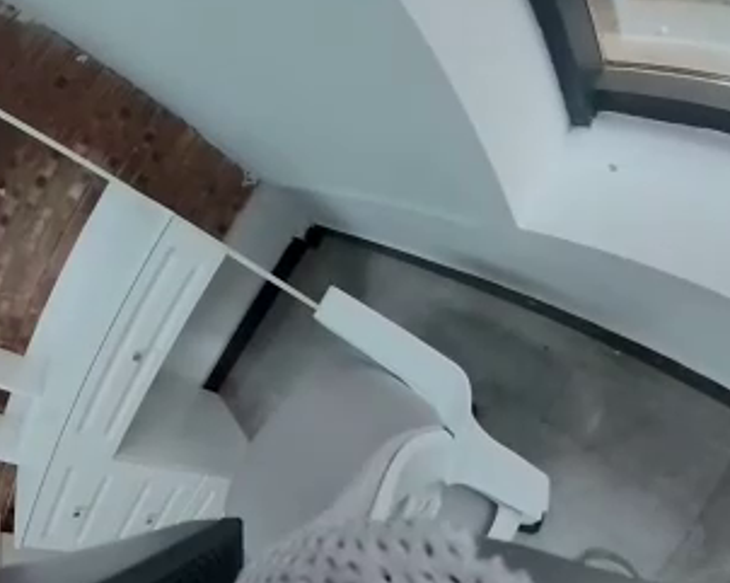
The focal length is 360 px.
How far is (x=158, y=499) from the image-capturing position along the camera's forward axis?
0.818 m

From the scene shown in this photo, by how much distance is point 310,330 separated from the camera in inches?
54.72

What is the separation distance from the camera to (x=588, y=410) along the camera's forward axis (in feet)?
2.464

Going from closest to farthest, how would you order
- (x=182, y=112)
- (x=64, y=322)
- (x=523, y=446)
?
(x=523, y=446), (x=64, y=322), (x=182, y=112)

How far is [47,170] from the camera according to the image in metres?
0.918

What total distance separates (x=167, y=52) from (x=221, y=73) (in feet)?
0.516

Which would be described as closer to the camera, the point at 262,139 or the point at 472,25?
the point at 472,25

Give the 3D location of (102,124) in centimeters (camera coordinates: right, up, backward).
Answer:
(-84.6, 59.0, -100.1)

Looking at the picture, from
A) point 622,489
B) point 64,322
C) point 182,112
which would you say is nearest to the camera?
point 622,489

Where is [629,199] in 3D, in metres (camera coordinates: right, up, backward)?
(0.430, 0.159, -0.539)

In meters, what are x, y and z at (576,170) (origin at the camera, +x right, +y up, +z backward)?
(0.375, 0.220, -0.611)

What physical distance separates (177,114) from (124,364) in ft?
2.970

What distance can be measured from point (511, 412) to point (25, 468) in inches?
54.32

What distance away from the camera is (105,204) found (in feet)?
3.267

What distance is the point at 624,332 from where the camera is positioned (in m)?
0.707

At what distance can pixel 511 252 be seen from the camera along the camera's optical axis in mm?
743

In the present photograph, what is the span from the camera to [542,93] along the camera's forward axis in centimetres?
54.9

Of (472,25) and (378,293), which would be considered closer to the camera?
(472,25)

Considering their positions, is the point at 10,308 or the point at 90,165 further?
the point at 10,308

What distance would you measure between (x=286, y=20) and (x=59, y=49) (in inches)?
39.57

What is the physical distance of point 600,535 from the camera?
1.971ft

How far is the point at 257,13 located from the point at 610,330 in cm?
89.0

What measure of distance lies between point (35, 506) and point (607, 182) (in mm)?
1408
